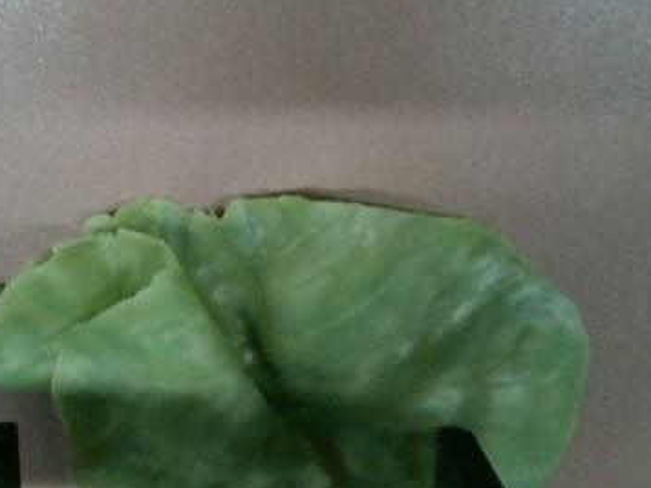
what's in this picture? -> a crinkled green leaf that looks like lettuce or cabbage, real or fake, on a plain grayish-brown surface, with dark gripper tips at the bottom edge.
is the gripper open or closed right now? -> it looks open
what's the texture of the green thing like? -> it's wrinkled and folded with some pale shiny patches.
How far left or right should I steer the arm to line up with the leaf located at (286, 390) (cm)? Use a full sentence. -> I need to move sideways to line up with the leaf located at (286, 390), and the move is 1.3cm to the right.
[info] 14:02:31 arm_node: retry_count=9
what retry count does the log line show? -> the retry count is 9.
